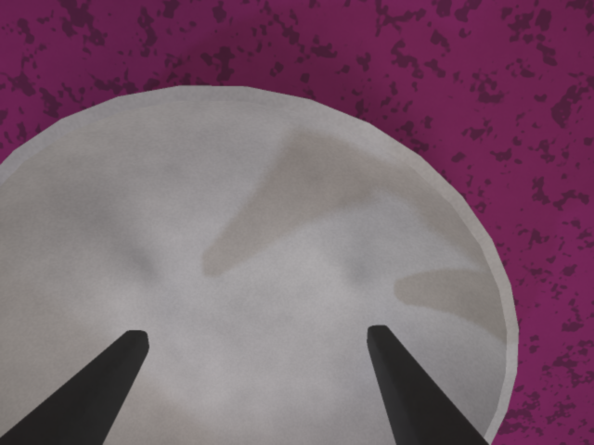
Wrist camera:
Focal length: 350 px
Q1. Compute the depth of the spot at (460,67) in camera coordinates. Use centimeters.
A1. 11 centimeters

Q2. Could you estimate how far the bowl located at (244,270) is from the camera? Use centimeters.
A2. 12 centimeters

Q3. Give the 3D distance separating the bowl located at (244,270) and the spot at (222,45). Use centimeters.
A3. 7 centimeters

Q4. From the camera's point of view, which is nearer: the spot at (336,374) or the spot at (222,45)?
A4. the spot at (222,45)

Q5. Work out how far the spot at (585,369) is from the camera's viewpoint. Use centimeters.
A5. 14 centimeters

